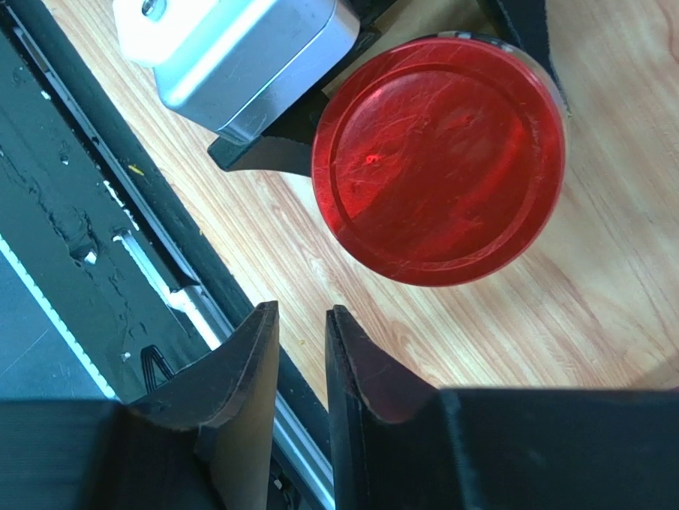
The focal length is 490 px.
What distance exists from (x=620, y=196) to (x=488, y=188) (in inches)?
5.79

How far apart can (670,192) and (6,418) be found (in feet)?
0.855

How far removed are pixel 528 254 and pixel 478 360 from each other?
0.067 metres

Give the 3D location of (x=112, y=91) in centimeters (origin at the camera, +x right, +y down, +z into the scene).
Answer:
(-14.3, -10.3, 29.3)

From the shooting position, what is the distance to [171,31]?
9.8 centimetres

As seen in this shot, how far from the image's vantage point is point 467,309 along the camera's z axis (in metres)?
0.269

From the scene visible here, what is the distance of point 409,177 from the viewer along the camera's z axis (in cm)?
12.4

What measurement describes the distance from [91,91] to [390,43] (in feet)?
0.682

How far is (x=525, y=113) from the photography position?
0.114m

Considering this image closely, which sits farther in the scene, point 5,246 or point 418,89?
point 5,246

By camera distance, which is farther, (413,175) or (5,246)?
(5,246)

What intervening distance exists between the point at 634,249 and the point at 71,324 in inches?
14.68

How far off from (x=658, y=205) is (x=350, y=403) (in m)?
0.211

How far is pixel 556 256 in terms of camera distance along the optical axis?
9.75 inches

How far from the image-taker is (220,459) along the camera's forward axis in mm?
56

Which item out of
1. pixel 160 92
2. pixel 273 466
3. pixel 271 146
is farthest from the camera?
pixel 273 466

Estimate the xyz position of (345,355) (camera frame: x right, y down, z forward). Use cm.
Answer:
(0.1, 2.1, 10.0)

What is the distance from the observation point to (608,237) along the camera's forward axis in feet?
0.782

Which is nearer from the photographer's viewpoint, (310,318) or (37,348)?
(310,318)

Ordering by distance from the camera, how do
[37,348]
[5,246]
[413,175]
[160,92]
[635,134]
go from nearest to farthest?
1. [160,92]
2. [413,175]
3. [635,134]
4. [5,246]
5. [37,348]

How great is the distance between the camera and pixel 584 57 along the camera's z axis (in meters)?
0.219

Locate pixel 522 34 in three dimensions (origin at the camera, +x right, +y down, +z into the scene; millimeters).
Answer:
(65, -78, 177)

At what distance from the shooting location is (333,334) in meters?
0.116
